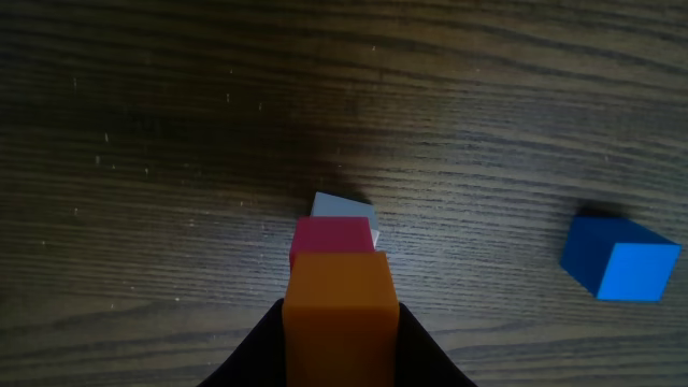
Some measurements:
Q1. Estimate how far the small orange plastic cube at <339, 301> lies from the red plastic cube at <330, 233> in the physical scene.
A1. 35 millimetres

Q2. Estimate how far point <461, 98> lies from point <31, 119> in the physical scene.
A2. 175 millimetres

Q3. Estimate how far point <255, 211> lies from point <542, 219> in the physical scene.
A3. 129 millimetres

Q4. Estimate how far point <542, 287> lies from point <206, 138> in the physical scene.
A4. 170 millimetres

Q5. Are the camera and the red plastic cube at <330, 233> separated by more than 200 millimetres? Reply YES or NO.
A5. NO

